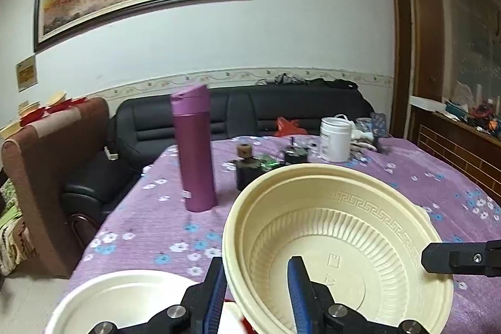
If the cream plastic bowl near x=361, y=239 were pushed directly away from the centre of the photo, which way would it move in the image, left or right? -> right
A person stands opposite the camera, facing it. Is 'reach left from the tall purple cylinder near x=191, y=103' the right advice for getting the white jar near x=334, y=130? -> yes
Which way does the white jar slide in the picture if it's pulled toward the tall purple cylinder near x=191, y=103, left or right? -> left
